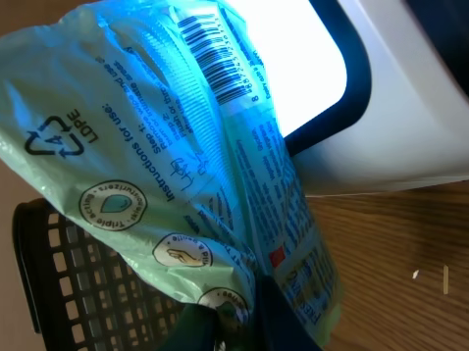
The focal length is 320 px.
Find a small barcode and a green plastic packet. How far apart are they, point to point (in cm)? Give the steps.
Small barcode: pixel (205, 37), depth ~ 9.3 cm
Green plastic packet: pixel (114, 99), depth ~ 7.5 cm
Gap across the image ~ 3.0 cm
Depth gap = 9.3 - 7.5 = 1.8 cm
Total distance = sqrt(gap across the image**2 + depth gap**2) = sqrt(3.0**2 + 1.8**2) = 3.5 cm
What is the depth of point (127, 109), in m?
0.076
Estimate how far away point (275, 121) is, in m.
0.099
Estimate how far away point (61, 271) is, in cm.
47.2
